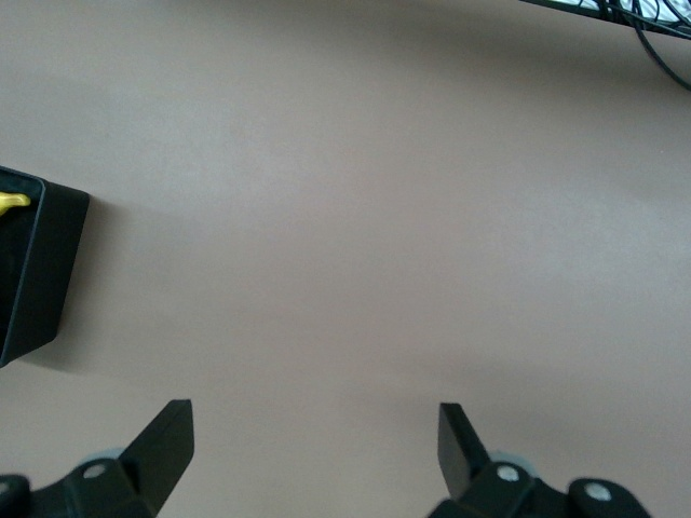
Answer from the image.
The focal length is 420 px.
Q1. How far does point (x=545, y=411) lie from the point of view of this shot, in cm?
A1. 59.8cm

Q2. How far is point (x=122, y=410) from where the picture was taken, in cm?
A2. 59.6cm

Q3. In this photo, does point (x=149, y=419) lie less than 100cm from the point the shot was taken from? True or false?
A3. true

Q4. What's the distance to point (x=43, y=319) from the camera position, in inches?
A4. 21.5in

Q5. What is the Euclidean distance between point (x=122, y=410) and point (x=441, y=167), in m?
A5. 0.573m

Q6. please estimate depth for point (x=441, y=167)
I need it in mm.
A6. 587mm

